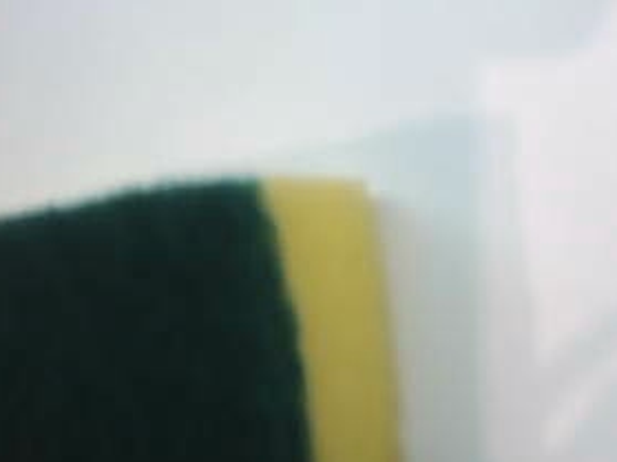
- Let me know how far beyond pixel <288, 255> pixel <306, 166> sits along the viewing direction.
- Roughly 2.9cm.
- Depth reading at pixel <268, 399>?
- Roughly 9.8cm.
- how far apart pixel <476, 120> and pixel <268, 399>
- Roughly 4.3cm.
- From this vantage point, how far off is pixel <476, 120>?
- Roughly 11.9cm.
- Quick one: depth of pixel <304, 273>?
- Roughly 10.2cm.
